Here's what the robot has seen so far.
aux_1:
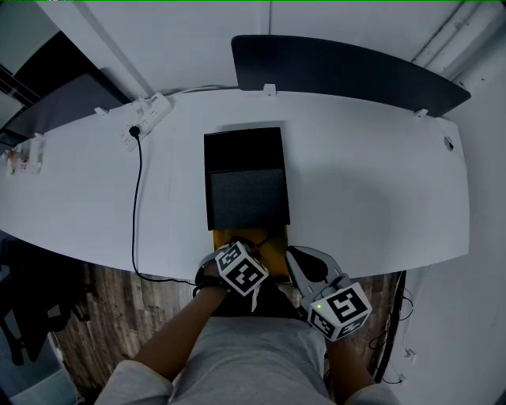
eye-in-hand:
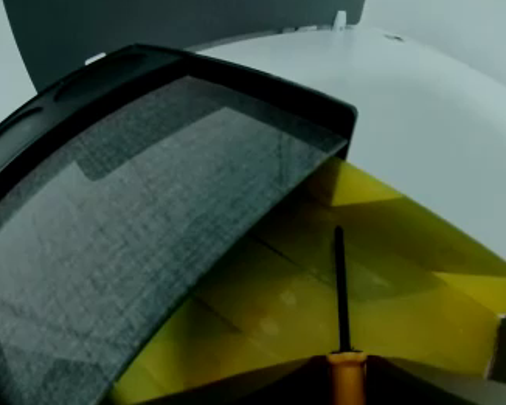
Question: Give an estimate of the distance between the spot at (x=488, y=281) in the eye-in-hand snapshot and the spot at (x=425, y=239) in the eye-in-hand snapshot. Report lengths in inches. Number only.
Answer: 1.9

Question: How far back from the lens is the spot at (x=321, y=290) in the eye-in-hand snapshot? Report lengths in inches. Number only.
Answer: 4.8

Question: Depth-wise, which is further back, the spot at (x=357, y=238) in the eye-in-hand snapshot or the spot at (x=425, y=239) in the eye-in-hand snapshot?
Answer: spot at (x=357, y=238) in the eye-in-hand snapshot

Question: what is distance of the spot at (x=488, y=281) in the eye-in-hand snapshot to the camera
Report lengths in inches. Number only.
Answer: 3.2

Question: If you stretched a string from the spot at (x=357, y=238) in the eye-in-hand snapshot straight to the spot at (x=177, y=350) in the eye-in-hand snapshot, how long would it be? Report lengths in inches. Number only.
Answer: 5.0

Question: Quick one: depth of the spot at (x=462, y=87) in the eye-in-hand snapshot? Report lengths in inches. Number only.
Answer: 13.6

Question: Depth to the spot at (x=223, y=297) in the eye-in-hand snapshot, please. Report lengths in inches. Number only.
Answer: 5.1

